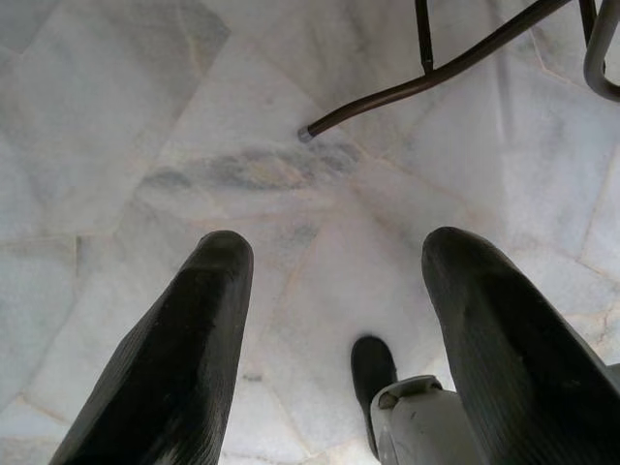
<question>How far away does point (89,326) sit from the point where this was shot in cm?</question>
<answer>67.6</answer>
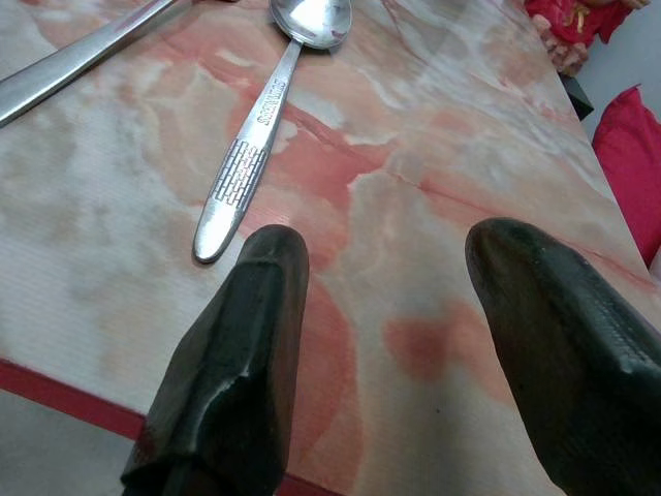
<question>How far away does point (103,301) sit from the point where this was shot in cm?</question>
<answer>9.1</answer>
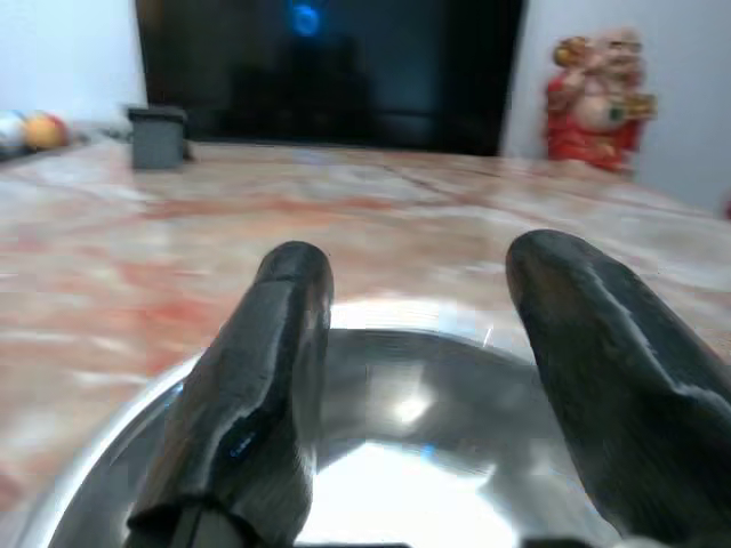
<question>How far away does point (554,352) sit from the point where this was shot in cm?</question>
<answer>8.2</answer>
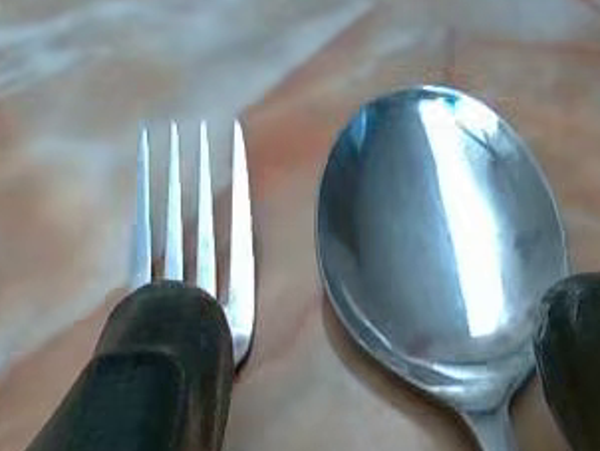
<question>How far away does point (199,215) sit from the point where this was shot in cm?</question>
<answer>16.1</answer>
